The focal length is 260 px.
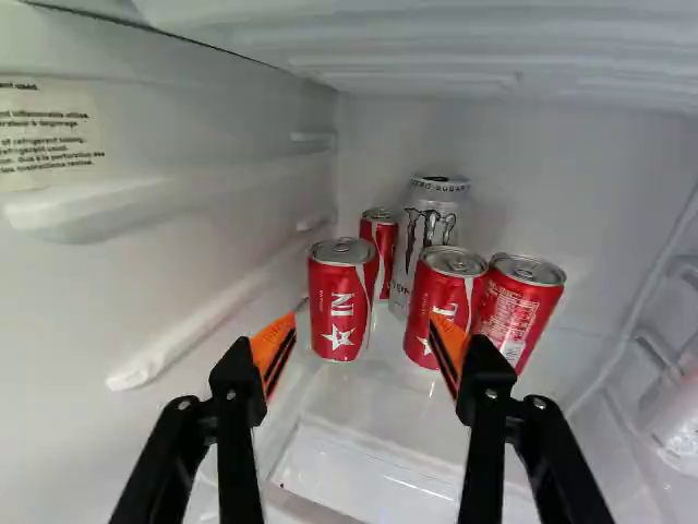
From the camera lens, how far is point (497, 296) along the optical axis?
0.201 metres

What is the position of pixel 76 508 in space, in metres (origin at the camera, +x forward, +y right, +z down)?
(0.115, -0.137, 0.113)

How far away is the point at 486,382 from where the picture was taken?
118 mm

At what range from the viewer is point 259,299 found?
0.225 m

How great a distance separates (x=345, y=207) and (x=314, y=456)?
0.330 metres

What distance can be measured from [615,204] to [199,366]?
40.5 centimetres

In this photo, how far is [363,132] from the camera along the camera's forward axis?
29.6 centimetres

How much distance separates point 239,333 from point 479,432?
0.592 feet

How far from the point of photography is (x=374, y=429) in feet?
1.143

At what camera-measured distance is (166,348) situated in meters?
0.149

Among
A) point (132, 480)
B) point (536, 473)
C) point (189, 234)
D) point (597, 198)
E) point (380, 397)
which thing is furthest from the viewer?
point (380, 397)

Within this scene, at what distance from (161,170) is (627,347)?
0.473 metres

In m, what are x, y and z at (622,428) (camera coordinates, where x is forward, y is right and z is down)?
(0.275, 0.287, 0.169)

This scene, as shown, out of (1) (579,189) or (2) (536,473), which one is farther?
(1) (579,189)

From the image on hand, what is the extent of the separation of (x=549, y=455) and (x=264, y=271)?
21.3cm

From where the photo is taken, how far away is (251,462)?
0.092 meters

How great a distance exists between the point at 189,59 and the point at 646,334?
467mm

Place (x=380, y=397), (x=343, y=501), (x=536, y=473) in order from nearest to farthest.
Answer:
1. (x=536, y=473)
2. (x=343, y=501)
3. (x=380, y=397)

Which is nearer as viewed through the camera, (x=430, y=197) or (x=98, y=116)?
(x=98, y=116)

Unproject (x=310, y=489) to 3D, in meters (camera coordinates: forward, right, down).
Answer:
(0.320, -0.062, 0.268)

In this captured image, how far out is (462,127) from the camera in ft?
0.884

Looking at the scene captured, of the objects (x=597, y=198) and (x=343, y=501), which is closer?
(x=597, y=198)

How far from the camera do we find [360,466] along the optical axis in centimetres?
33.3
